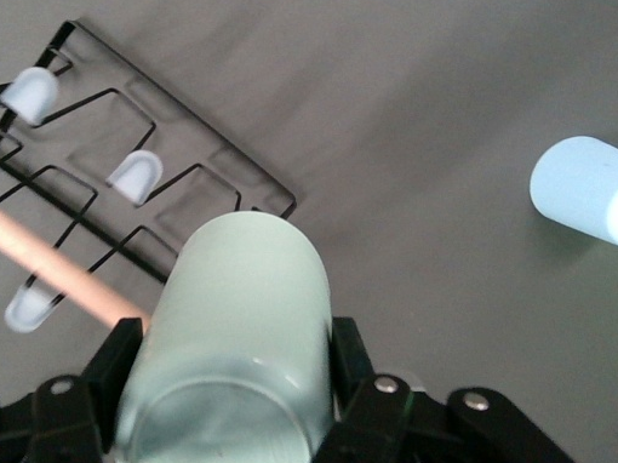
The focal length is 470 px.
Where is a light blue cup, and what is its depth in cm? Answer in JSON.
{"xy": [588, 190], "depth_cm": 34.3}
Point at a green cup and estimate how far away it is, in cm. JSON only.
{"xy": [236, 324], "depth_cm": 12.4}
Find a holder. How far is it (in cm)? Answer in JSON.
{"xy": [229, 160], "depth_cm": 38.8}
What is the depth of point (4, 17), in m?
0.35
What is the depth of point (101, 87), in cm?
36.8
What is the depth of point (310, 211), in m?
0.40
